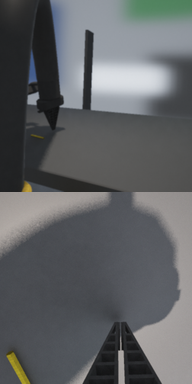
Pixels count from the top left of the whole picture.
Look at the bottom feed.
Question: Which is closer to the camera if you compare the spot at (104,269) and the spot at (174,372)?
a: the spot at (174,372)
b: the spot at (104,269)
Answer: b

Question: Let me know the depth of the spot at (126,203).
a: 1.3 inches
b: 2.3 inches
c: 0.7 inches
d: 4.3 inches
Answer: d

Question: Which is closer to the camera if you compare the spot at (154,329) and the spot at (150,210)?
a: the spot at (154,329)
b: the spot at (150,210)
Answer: b

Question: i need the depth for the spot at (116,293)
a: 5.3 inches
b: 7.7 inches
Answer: a

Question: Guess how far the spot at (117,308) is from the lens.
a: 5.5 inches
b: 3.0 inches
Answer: a

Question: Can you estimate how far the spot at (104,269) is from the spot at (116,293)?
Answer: 1.0 inches

